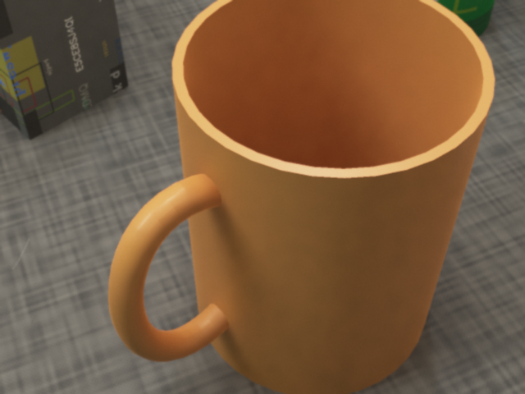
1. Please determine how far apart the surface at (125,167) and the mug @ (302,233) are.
162 millimetres.
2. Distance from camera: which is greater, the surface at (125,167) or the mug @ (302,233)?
The surface at (125,167).
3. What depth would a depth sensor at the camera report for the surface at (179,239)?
315 millimetres.
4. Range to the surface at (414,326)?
259 millimetres.
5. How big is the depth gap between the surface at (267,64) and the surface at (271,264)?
46 millimetres.
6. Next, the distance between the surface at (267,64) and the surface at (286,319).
89 millimetres.
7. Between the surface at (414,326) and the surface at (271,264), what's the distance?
72 millimetres.
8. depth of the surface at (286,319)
232 millimetres.
